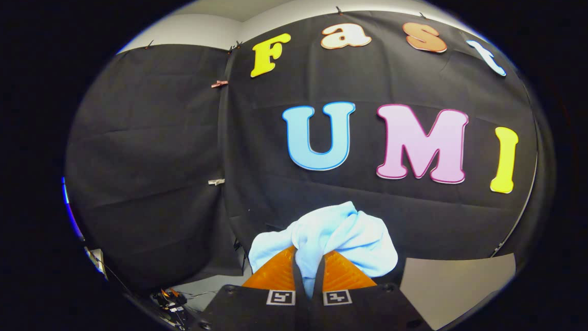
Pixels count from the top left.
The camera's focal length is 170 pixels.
lens-to-spot at [275, 280] distance ... 7.8 cm
farther of the spot at [266, 55] and the bunched light blue cloth at [338, 238] ... the spot at [266, 55]
Euclidean distance the spot at [275, 280] to the bunched light blue cloth at [338, 238] ... 6.9 cm
the spot at [234, 203] z distance from camera ... 100.5 cm
the spot at [444, 174] camera depth ... 41.8 cm
